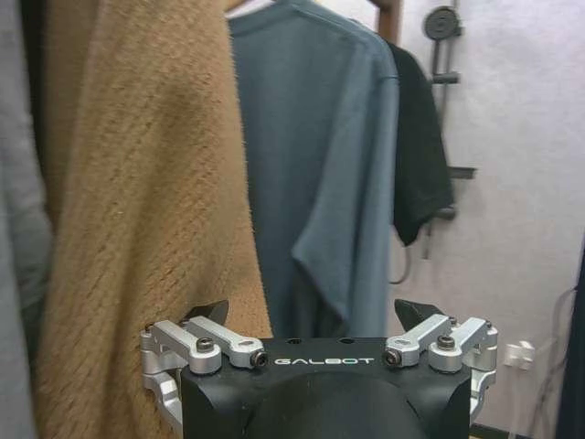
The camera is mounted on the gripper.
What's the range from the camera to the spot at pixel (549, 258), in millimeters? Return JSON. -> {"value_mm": 1252}
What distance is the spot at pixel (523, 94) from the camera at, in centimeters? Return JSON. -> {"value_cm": 124.4}
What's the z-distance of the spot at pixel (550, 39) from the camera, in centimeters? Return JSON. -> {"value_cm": 120.9}
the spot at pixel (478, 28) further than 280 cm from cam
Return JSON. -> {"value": false}
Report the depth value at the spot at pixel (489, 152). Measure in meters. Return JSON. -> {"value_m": 1.292}
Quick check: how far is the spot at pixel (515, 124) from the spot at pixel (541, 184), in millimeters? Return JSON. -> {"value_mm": 246}
